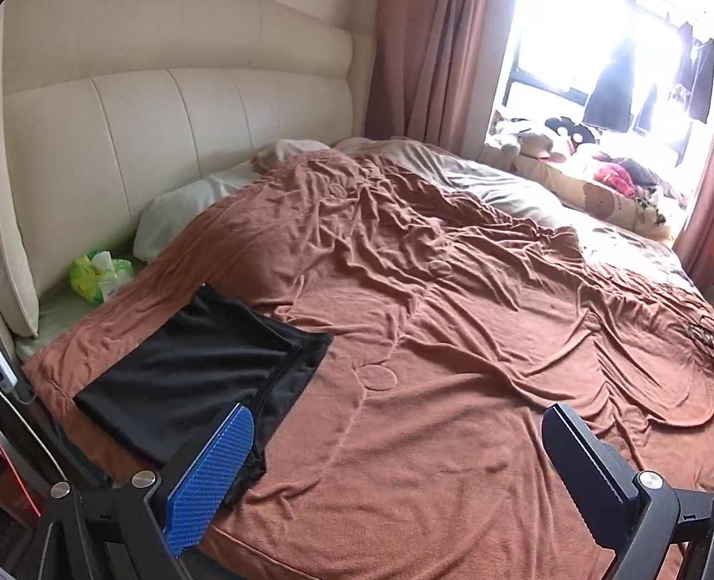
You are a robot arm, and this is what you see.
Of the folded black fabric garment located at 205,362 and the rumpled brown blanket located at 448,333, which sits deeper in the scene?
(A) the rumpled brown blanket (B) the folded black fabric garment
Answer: A
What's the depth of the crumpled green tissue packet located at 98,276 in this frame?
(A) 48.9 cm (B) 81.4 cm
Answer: A
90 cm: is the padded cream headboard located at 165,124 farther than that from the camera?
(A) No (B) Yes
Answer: A
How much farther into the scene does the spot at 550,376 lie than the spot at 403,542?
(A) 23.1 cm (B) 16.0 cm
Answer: A
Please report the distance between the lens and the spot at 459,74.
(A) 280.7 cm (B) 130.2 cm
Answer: B
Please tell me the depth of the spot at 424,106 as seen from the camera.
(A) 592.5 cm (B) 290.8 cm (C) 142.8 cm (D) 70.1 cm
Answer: C
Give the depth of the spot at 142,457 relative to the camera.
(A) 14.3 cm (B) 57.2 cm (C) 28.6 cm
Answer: C
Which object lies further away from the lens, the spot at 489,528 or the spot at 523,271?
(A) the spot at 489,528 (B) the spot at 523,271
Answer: B
